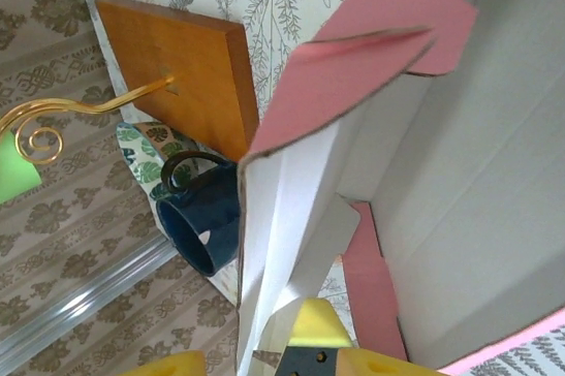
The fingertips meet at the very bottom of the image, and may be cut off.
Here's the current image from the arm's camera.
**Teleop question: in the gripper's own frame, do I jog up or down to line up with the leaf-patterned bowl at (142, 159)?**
down

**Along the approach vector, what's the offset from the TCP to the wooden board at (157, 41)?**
roughly 31.6 cm

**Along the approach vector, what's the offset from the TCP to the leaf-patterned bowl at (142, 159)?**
roughly 41.1 cm

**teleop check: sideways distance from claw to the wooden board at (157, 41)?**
left 9.5 cm

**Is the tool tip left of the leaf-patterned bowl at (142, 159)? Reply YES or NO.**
NO

